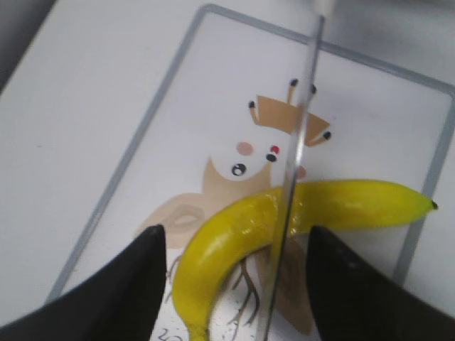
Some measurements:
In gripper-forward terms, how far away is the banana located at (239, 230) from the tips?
The banana located at (239, 230) is 3.8 in ahead.
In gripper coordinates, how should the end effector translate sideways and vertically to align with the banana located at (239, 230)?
You'd move 0.1 in to the right and 2.0 in down.
